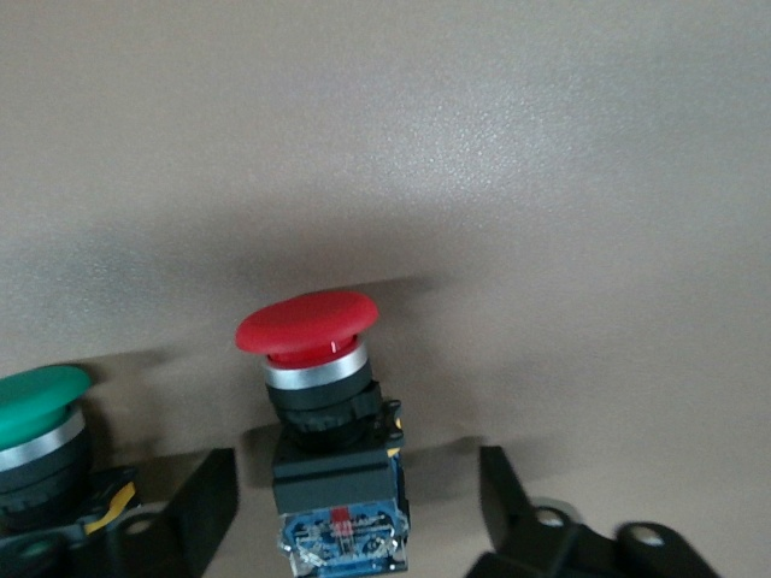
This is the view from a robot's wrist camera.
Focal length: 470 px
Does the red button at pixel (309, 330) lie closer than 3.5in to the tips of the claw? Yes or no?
yes
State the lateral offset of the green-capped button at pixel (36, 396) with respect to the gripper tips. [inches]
3.5in to the left
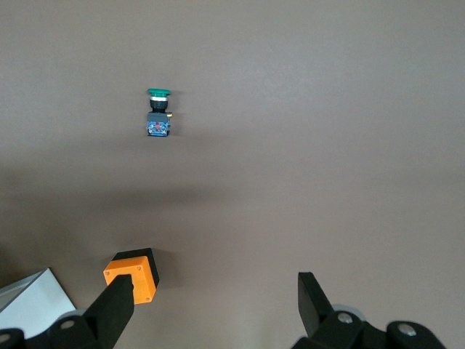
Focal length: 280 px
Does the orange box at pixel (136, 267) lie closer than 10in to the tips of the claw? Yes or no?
no
